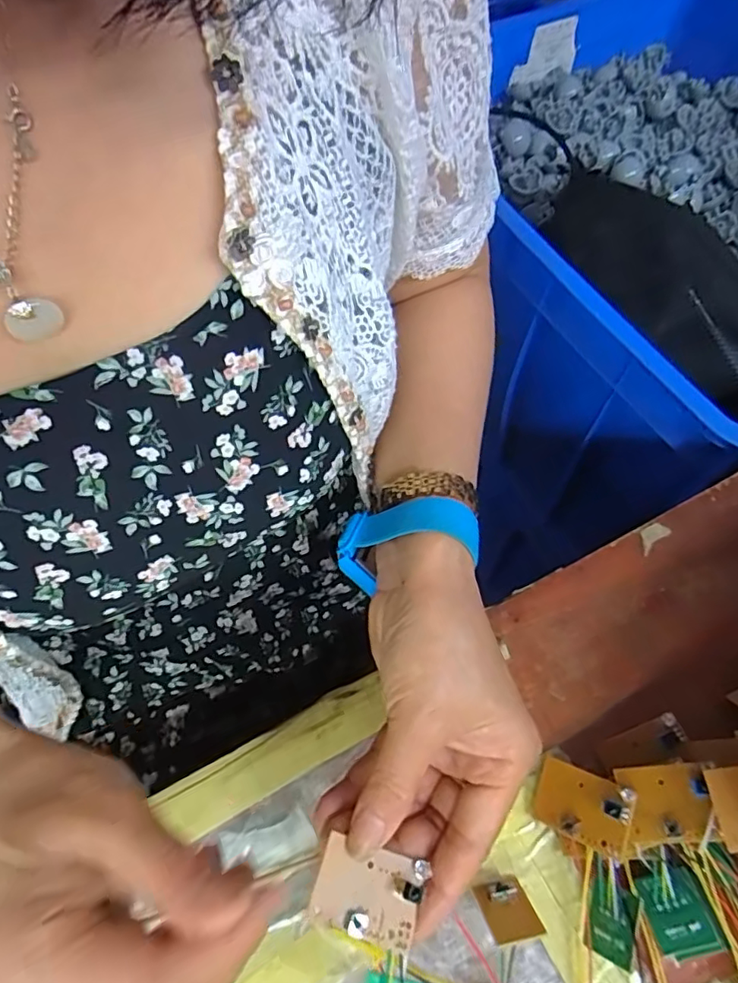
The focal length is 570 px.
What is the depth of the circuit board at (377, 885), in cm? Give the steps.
Endpoints: (316, 878), (418, 911)
Real size ≈ 4.2 cm
Size in pixels = √((418 - 316)² + (911 - 878)²) = 107 px
Distance from the camera = focal length · real size / size in pixels = 570 · 4.2 / 107 = 22.4 cm
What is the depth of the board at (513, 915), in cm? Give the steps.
Endpoints: (493, 879), (522, 942)
Real size ≈ 3.1 cm
Size in pixels = √((522 - 493)² + (942 - 879)²) = 69 px
Distance from the camera = focal length · real size / size in pixels = 570 · 3.1 / 69 = 25.6 cm
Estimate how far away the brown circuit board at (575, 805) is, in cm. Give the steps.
Endpoints: (533, 794), (629, 835)
Real size ≈ 5.0 cm
Size in pixels = √((629 - 533)² + (835 - 794)²) = 104 px
Distance from the camera = focal length · real size / size in pixels = 570 · 5.0 / 104 = 27.4 cm
